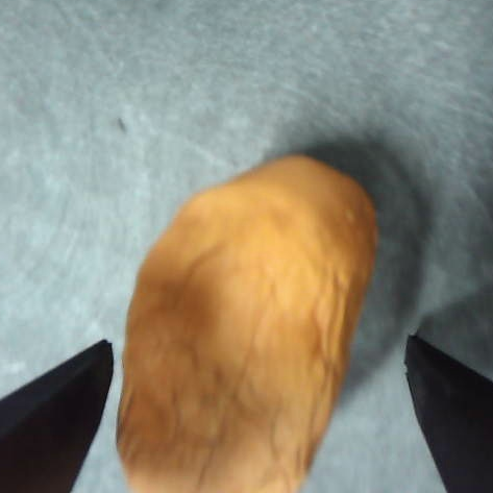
[request] fingertips—the tan potato distance?
[reply] The tan potato sits 0.038m from the gripper's fingertips.
